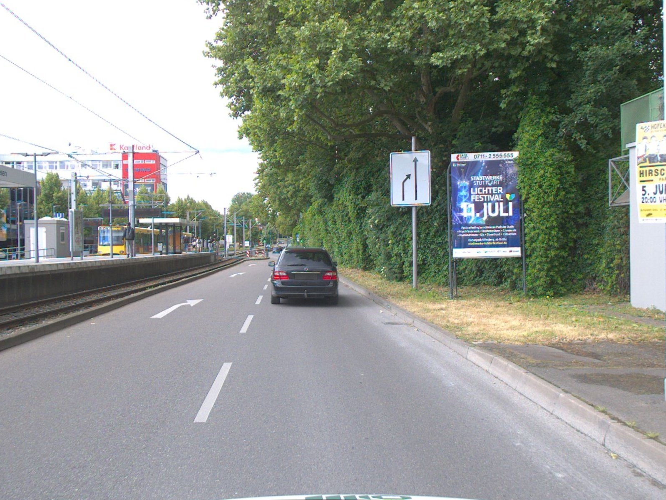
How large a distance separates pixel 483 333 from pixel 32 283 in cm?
1651

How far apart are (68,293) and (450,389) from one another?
20.3 meters

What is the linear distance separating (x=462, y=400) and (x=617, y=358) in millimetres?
2546

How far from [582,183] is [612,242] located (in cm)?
166

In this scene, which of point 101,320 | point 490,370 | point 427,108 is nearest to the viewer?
point 490,370

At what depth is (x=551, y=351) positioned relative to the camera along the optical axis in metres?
8.81

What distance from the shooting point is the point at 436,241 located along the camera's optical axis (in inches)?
914

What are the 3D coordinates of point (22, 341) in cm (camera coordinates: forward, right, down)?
(1023, -475, 133)

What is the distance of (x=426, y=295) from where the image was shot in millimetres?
17760

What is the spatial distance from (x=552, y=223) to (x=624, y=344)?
857cm

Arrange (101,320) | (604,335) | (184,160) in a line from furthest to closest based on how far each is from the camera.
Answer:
(184,160) > (101,320) > (604,335)

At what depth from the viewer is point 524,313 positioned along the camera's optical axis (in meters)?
13.7

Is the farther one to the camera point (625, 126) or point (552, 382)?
point (625, 126)

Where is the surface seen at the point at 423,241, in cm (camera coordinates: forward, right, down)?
(2343, 314, -28)

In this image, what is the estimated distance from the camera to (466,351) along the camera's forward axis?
31.1ft

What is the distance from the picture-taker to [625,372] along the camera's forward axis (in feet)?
23.7

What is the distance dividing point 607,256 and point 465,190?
3885 millimetres

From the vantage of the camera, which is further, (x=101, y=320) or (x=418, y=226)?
(x=418, y=226)

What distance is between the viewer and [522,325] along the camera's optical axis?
37.2 ft

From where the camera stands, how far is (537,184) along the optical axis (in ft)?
57.4

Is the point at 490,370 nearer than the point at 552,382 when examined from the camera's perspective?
No

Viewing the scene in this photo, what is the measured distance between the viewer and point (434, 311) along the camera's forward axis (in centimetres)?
1397

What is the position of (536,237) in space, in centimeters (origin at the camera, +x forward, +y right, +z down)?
(1759, 530, -31)
